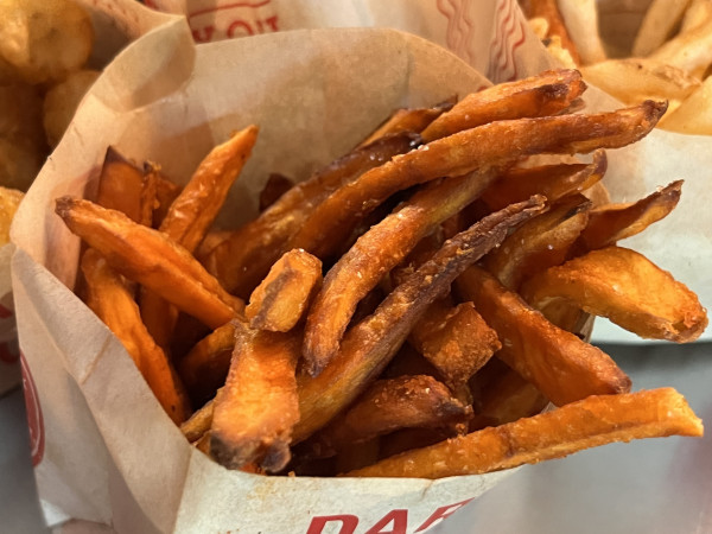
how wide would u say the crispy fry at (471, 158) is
0.009 meters

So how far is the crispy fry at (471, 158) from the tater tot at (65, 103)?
0.118 meters

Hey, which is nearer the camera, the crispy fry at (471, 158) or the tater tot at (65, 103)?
The crispy fry

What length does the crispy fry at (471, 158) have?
0.084 meters

